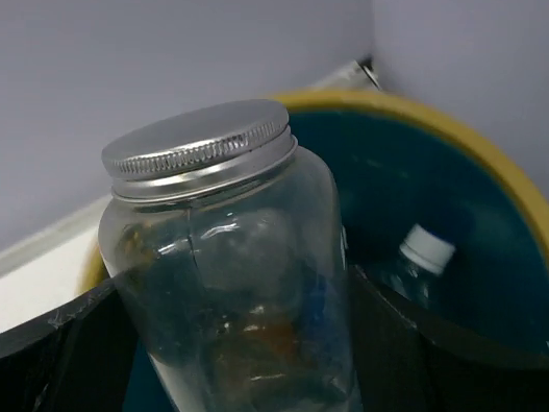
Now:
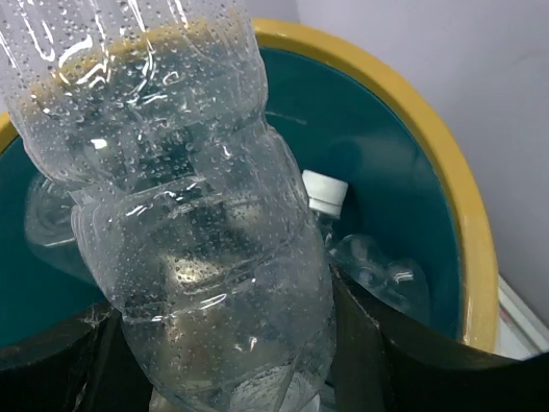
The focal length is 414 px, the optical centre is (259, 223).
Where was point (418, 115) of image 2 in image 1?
[524, 196]
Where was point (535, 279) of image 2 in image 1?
out of view
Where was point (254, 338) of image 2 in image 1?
hidden
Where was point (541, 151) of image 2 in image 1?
out of view
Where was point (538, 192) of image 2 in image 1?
out of view
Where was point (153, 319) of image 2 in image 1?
moved
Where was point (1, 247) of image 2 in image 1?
hidden
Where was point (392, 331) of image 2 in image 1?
on the gripper
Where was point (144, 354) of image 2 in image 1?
on the gripper
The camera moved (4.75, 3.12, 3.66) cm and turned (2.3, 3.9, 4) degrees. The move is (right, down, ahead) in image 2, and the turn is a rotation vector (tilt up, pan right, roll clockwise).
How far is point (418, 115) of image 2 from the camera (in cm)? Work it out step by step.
Match in image 1: (524, 196)
Lens distortion: small
Without the rotation = (524, 196) rotated by (-2.3, -3.9, -4) degrees = (483, 197)
Disparity in y = 197 - 115 = 82 px
Pixels from centre = 197 - 223 = -26 px
Depth = (focal length * move down - pixels from centre * move ahead) / disparity = (414 * 3.12 - (-26) * 3.66) / 82 = (1291.68 - (-95.16)) / 82 = 1386.84 / 82 = 16.9 cm
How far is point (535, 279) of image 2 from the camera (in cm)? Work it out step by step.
Match in image 1: out of view, so can't triangulate
Depth by eye ~ 35.6 cm
